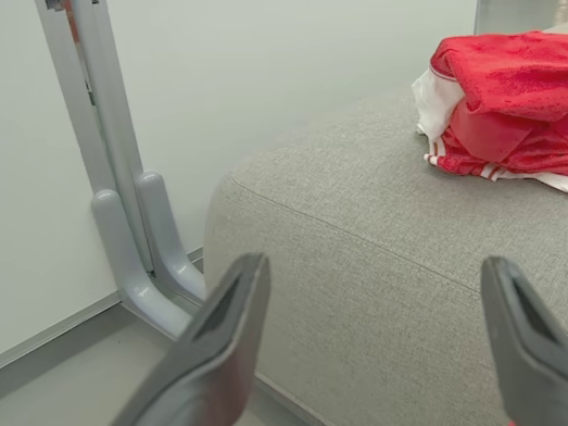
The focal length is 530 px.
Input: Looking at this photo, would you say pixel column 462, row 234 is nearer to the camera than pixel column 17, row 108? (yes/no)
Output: Yes
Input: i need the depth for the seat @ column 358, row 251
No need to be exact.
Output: 44 centimetres
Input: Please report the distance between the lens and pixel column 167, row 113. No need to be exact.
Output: 79 centimetres
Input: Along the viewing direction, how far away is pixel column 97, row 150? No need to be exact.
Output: 73 centimetres
